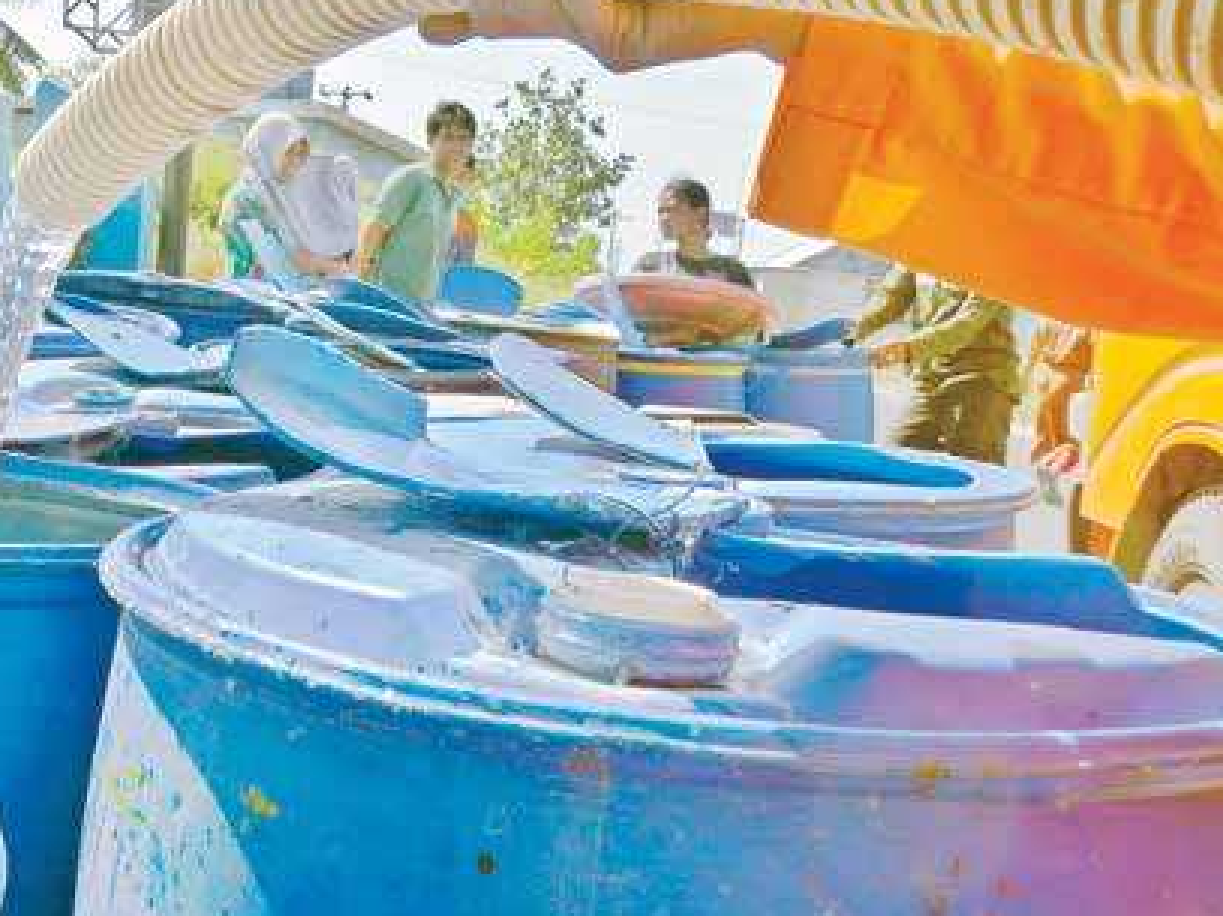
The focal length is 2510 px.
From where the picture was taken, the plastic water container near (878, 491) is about 108 in away.
